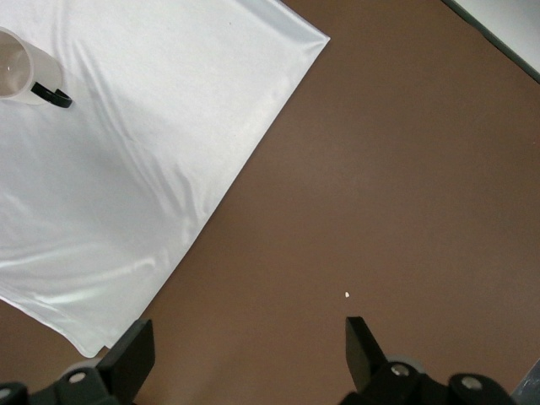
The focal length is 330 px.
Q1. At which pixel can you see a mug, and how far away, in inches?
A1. [13, 71], 17.7 inches

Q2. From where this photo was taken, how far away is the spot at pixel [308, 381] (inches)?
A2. 25.5 inches

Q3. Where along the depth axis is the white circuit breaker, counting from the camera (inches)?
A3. can't see any white circuit breaker

